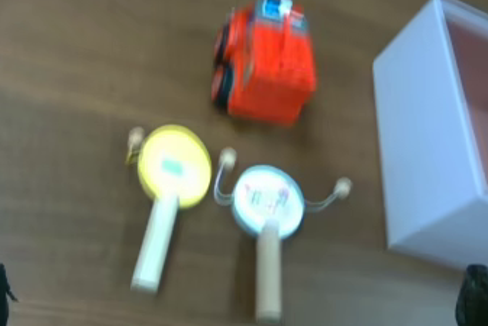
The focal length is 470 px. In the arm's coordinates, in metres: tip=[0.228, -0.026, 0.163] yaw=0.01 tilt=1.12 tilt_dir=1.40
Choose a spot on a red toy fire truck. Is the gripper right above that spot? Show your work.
Red toy fire truck: pixel (265, 63)
Where the gripper would land: below the image
Gap right in the image ≈ 0.065 m
Gap up in the image ≈ 0.182 m
Image right, in the arm's axes = (cos(yaw), sin(yaw)) = (cos(0.01), sin(0.01)) = (1.000, 0.010)
Image up, in the arm's axes = (-sin(yaw), cos(yaw)) = (-0.010, 1.000)
Move = gap right × image right + gap up × image up = 0.065 × (1.000, 0.010) + 0.182 × (-0.010, 1.000) = (0.063, 0.183) m
Goal = tip + move = (0.228, -0.026) + (0.063, 0.183) = (0.291, 0.157) m
Distance to move = √(0.063² + 0.183²) = 0.194 m
Lined up (within 0.02 m)? 0.194 ≥ 0.02, so no
